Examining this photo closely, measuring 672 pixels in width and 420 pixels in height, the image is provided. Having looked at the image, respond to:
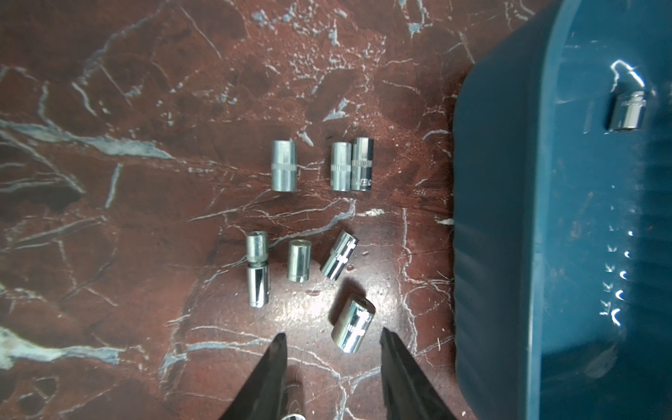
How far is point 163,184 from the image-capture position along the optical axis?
118mm

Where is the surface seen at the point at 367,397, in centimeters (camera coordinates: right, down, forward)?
(2.1, 11.8, 15.7)

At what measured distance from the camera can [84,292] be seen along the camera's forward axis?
11.9cm

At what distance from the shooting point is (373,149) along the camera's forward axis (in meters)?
0.135

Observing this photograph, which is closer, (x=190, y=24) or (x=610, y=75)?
(x=190, y=24)

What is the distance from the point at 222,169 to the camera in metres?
0.122

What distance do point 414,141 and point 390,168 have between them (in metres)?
0.020

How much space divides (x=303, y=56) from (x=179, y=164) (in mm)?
81

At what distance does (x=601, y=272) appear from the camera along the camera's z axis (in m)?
0.173

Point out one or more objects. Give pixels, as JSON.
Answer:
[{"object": "leftover socket", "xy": [627, 112]}]

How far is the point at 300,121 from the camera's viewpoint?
0.412 ft

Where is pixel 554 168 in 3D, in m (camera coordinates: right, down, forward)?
(0.143, -0.025, 0.154)

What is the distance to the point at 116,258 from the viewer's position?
0.119 meters

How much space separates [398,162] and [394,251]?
50mm

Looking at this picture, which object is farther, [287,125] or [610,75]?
[610,75]

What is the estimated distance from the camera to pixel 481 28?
0.444ft

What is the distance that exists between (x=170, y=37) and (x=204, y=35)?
0.015 m
